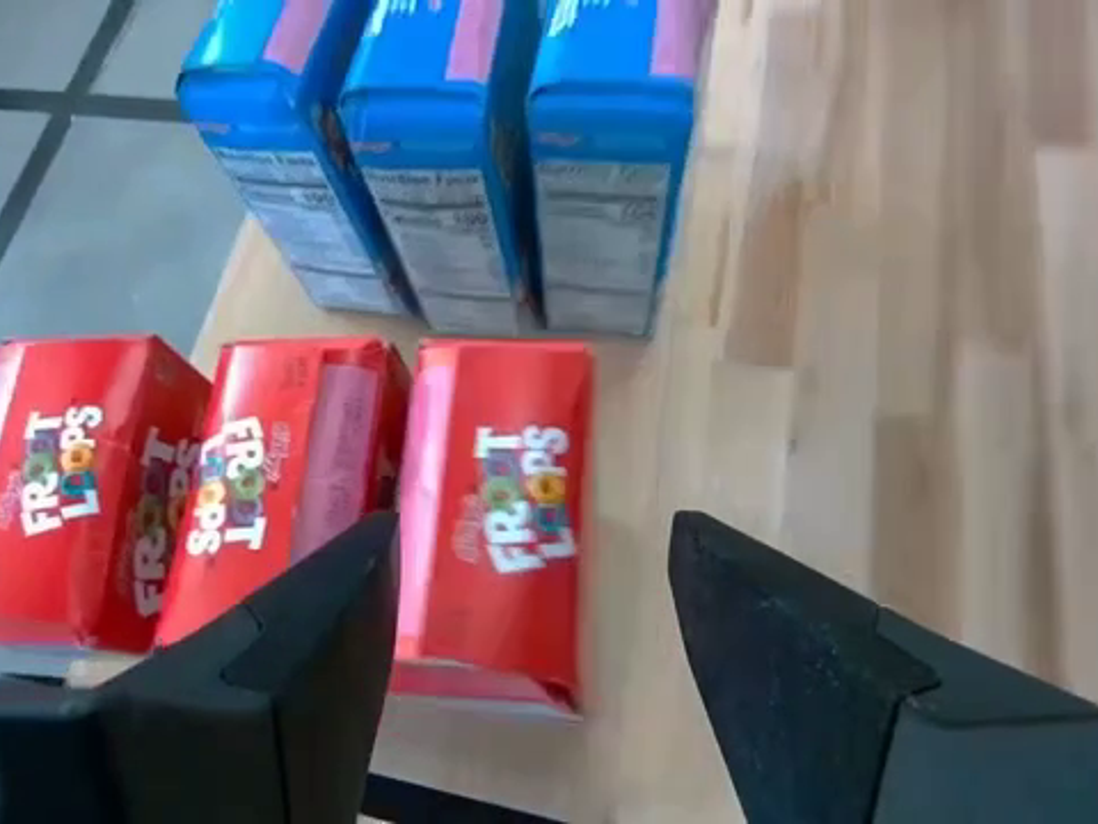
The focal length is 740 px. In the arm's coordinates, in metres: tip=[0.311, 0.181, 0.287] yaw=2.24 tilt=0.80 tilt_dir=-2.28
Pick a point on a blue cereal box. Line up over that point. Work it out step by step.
Blue cereal box: at (273, 49)
Spot straight below the gripper: (619, 697)
Offset right in the image ≈ -0.069 m
Offset up in the image ≈ 0.144 m
Image right, in the arm's axes = (cos(yaw), sin(yaw)) = (cos(2.24), sin(2.24)) = (-0.620, 0.784)
Image up, in the arm's axes = (-sin(yaw), cos(yaw)) = (-0.784, -0.620)
Move = offset right × image right + offset up × image up = -0.069 × (-0.620, 0.784) + 0.144 × (-0.784, -0.620) = (-0.070, -0.143) m
New position = tip + move = (0.311, 0.181) + (-0.070, -0.143) = (0.241, 0.038) m
Length of the move = √((-0.070)² + (-0.143)²) = 0.159 m
Lined up before the move (within 0.02 m)? 0.159 ≥ 0.02, so no
